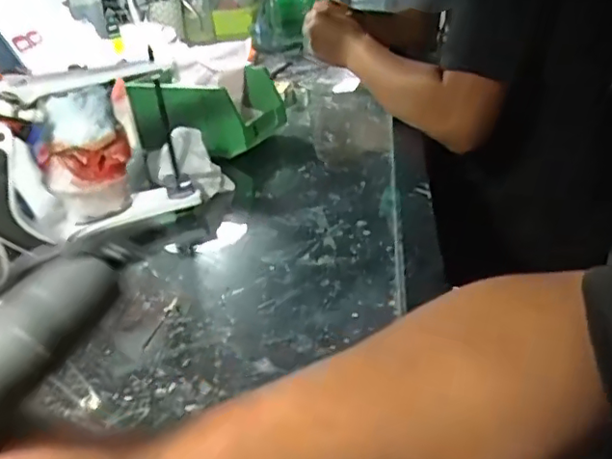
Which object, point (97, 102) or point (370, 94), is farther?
point (370, 94)

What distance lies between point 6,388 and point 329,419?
121 millimetres

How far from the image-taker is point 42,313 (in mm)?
178

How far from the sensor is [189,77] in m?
0.792

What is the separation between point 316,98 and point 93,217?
47.4 cm

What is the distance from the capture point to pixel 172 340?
40.7 centimetres

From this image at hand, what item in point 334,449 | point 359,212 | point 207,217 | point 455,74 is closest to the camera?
point 334,449

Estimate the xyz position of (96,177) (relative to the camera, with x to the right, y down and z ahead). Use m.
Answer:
(-0.187, -0.046, 0.522)

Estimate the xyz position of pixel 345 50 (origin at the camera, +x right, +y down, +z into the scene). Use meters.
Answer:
(0.062, -0.281, 0.933)

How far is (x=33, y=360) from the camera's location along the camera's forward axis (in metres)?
0.172

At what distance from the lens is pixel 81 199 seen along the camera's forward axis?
508mm

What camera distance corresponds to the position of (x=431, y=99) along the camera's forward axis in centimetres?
76.6

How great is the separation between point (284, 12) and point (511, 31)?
111.8 centimetres

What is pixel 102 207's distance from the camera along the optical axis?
1.709 feet

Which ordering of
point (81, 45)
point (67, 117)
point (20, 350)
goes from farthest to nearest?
point (81, 45)
point (67, 117)
point (20, 350)

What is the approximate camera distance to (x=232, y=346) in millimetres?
391

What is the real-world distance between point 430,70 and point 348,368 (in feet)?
1.839

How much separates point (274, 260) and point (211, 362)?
125mm

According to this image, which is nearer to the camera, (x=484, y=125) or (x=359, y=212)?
(x=359, y=212)

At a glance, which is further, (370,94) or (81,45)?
(81,45)

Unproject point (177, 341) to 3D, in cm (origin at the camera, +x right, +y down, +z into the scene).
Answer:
(-8.8, 7.7, 40.5)

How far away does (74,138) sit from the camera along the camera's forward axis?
49.5cm
